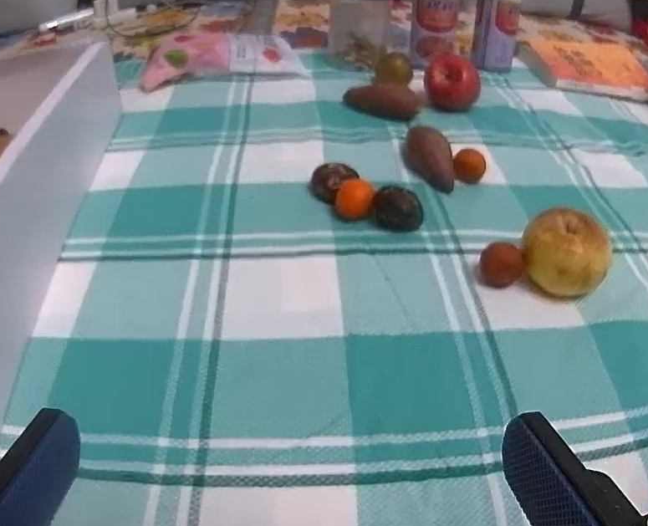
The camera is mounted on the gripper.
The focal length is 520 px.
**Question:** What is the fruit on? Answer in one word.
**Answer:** Tablecloth

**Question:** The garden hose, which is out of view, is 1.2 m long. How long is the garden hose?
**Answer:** 1.2 m

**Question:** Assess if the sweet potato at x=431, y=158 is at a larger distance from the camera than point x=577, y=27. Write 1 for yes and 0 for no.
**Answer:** 0

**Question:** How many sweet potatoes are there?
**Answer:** There are two sweet potatoes.

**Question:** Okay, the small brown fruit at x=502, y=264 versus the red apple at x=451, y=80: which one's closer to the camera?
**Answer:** the small brown fruit

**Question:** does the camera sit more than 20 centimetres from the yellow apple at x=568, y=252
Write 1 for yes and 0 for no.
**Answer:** 1

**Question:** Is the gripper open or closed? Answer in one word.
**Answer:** Open

